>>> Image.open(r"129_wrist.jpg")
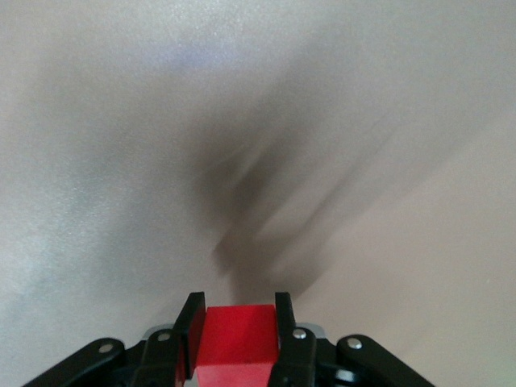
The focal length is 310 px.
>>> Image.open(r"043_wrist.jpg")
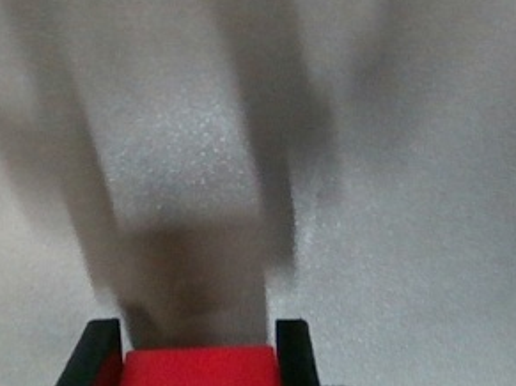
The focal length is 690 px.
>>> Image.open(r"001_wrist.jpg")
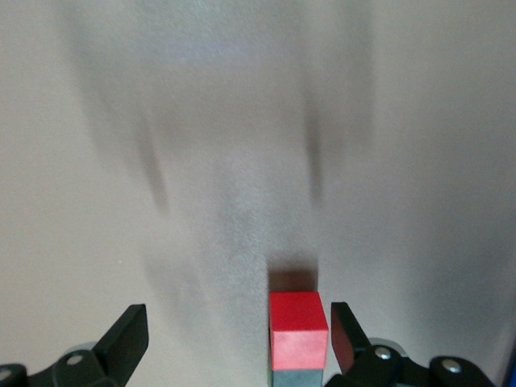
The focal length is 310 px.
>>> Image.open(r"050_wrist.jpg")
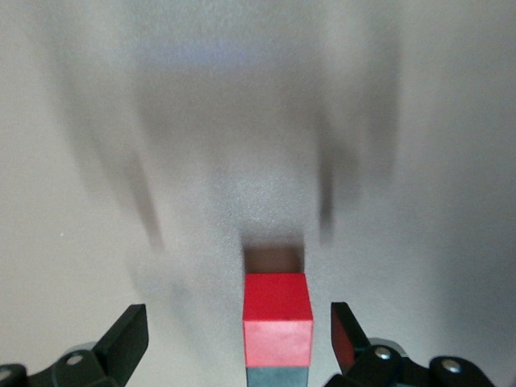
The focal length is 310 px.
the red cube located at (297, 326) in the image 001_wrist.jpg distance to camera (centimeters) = 18.8
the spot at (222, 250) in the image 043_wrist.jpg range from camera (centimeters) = 16.8
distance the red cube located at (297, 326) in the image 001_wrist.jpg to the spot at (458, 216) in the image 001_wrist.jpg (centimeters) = 12.6
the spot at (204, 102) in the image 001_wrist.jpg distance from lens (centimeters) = 16.9
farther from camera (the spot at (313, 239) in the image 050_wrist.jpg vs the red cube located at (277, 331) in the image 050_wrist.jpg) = spot at (313, 239) in the image 050_wrist.jpg
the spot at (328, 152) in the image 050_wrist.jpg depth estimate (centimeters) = 15.2
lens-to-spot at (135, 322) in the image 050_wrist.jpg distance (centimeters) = 13.4
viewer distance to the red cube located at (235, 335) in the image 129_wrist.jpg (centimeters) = 14.0
